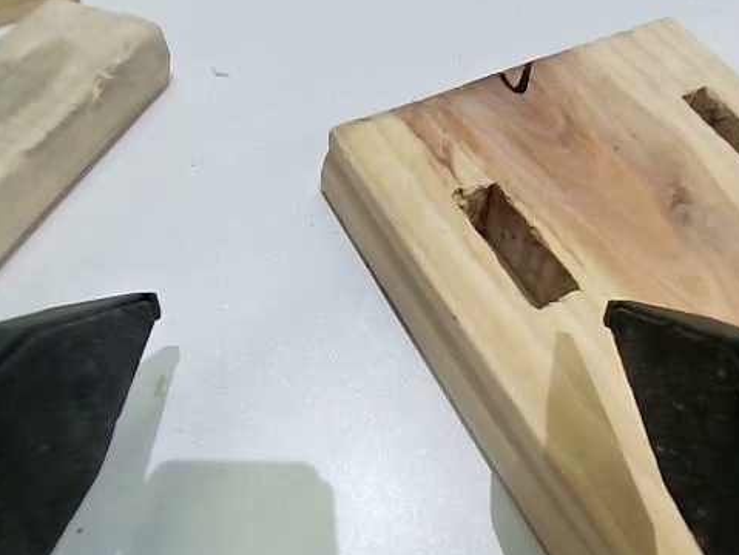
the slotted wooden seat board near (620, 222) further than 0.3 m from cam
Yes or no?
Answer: no
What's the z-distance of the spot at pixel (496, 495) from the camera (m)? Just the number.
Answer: 0.112
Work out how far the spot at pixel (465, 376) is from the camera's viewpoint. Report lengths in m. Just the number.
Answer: 0.113
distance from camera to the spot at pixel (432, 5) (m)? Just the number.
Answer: 0.199
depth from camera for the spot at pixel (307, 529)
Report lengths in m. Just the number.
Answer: 0.104
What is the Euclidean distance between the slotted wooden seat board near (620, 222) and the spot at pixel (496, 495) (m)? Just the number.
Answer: 0.080
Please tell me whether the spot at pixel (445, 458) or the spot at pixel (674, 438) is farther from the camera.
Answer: spot at pixel (445, 458)
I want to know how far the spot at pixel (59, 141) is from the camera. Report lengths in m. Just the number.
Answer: 0.127
